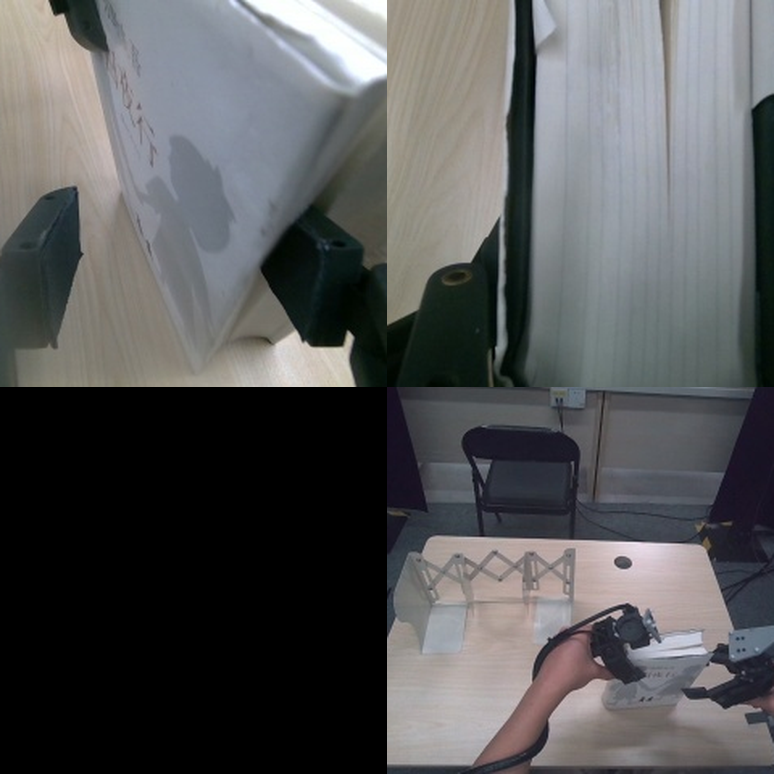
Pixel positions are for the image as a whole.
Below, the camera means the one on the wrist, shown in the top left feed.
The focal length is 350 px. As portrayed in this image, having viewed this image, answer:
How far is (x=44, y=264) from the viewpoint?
7.0 cm

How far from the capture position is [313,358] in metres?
0.225

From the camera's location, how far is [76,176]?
28.8cm

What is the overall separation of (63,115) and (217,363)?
25.4cm

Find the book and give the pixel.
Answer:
[215, 162]

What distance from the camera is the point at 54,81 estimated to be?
35.7 centimetres

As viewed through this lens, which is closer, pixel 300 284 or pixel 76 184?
pixel 300 284

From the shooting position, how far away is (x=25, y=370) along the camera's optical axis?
202 millimetres

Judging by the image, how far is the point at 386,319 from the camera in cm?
6.9

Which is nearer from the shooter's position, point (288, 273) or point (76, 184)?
point (288, 273)

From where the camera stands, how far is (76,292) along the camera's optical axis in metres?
0.233

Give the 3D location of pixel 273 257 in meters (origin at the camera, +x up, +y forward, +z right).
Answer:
(-0.016, 0.093, 0.020)

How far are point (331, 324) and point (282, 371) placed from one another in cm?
15.8

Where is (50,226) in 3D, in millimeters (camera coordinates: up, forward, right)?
(-8, 79, -34)

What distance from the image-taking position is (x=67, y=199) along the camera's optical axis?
94 mm

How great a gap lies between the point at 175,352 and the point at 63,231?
16.2 centimetres

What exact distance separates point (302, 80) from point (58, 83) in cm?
34.3

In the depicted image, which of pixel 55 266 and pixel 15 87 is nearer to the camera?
pixel 55 266
